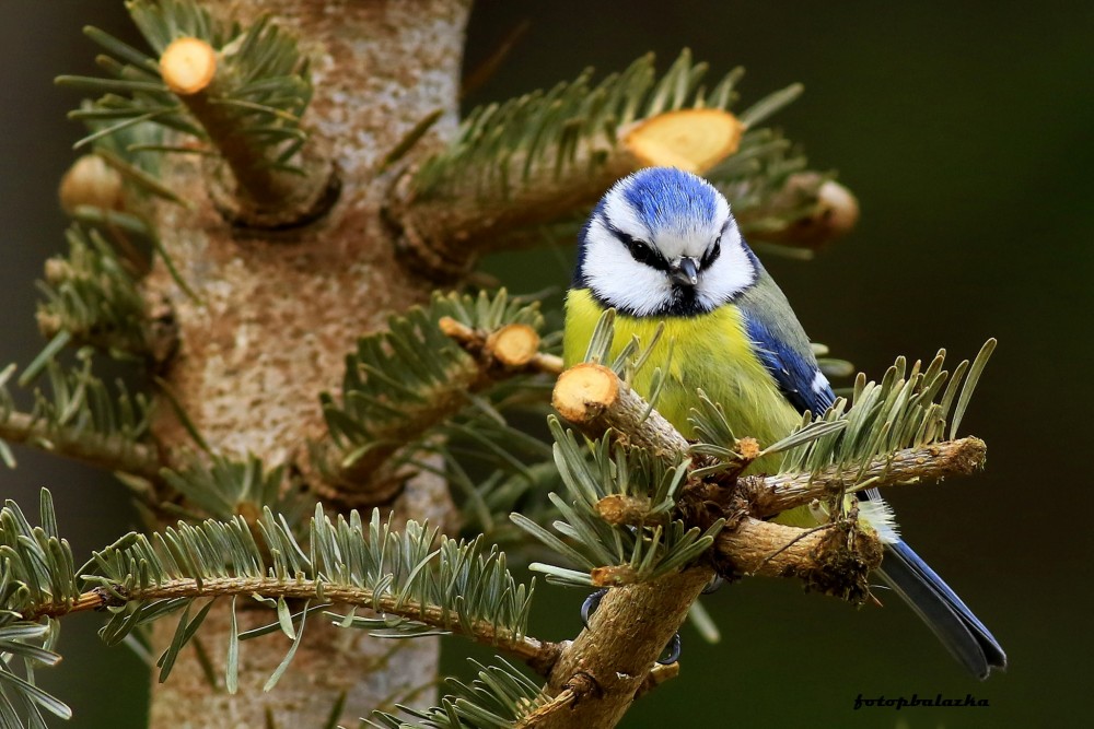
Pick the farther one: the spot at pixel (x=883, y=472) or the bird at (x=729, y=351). the bird at (x=729, y=351)
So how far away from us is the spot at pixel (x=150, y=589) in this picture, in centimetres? ~23.3 centimetres
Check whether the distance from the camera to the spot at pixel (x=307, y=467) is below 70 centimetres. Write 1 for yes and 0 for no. 1
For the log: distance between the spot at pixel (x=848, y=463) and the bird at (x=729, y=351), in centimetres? ~8.8 centimetres
